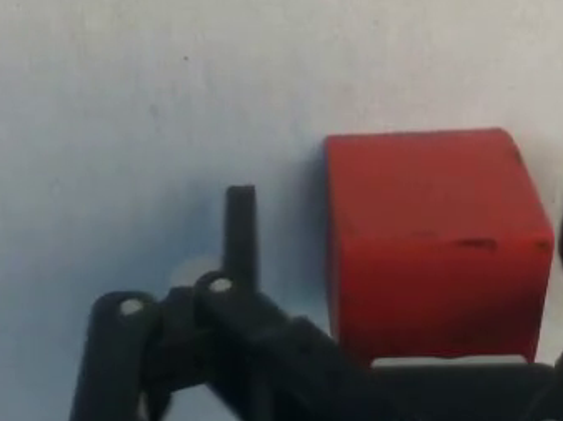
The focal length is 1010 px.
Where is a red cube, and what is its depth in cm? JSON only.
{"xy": [442, 240], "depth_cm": 22.5}
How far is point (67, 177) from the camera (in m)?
0.269
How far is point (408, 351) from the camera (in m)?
0.241
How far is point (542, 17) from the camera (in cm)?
24.6
